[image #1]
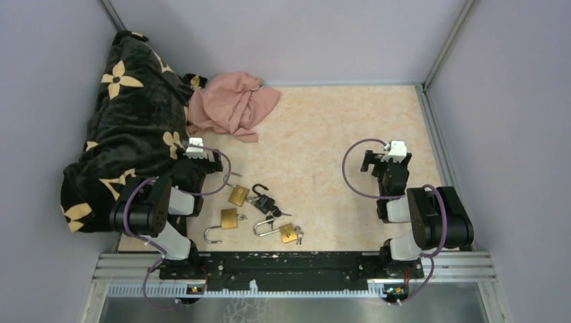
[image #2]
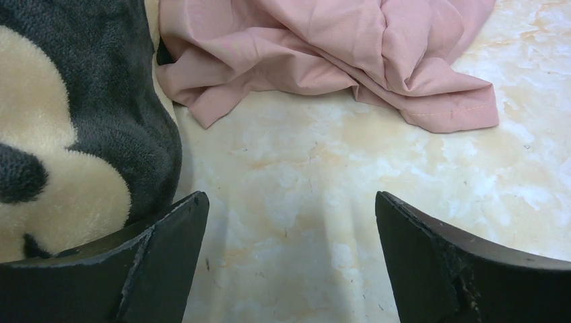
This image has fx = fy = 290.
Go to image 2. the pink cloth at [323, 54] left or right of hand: right
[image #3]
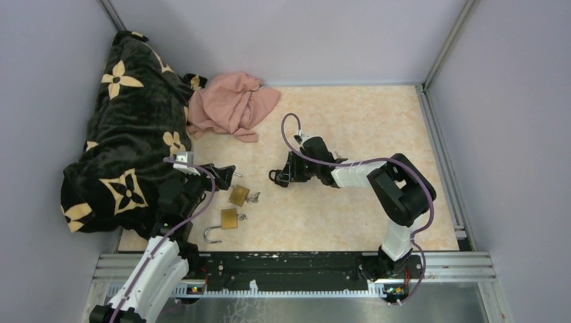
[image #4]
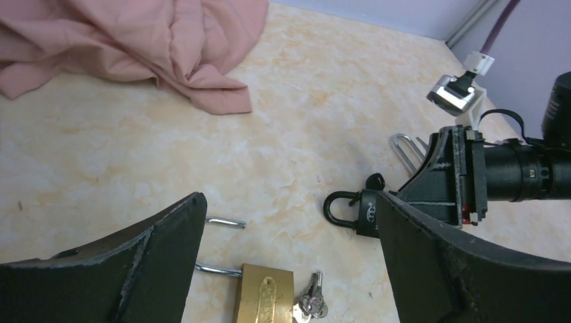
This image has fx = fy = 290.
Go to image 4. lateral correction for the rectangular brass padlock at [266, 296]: left
